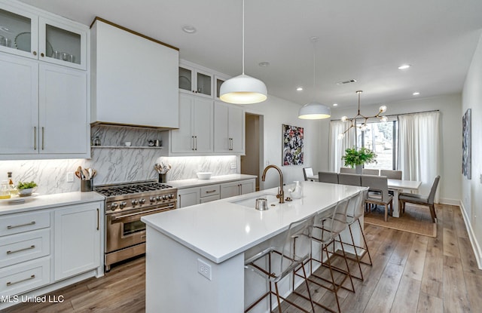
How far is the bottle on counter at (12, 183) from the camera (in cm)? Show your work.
Edge pixels: (8, 171), (14, 194)
True span ≈ 24.7 cm
Span in the image = sqrt((14 - 8)^2 + (194 - 171)^2) = 24 px
Focal length ≈ 220 px
Depth = focal length * true span / span in the image = 220 * 24.7 / 24 = 226.4 cm
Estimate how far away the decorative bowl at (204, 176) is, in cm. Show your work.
Edge pixels: (197, 175), (211, 175)
True span ≈ 25.9 cm
Span in the image = 211 - 197 = 14 px
Depth = focal length * true span / span in the image = 220 * 25.9 / 14 = 407.0 cm
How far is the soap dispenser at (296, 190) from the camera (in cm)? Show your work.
Edge pixels: (295, 181), (295, 199)
True span ≈ 20.3 cm
Span in the image = 199 - 181 = 18 px
Depth = focal length * true span / span in the image = 220 * 20.3 / 18 = 248.1 cm
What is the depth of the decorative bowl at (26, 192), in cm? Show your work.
Edge pixels: (18, 193), (33, 191)
True span ≈ 15.7 cm
Span in the image = sqrt((33 - 18)^2 + (193 - 191)^2) = 15 px
Depth = focal length * true span / span in the image = 220 * 15.7 / 15 = 230.3 cm
